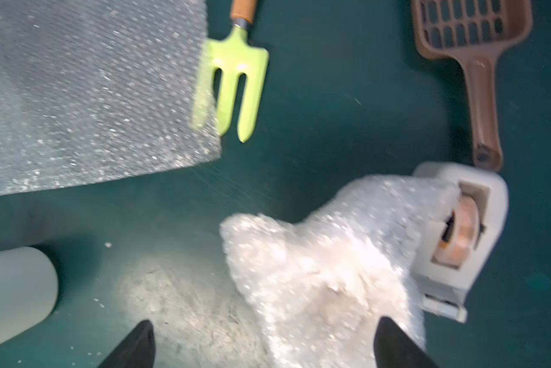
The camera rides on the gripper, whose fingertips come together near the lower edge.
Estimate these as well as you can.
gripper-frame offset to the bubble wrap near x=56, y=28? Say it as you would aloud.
left twenty-four centimetres, up nine centimetres, forward thirty-two centimetres
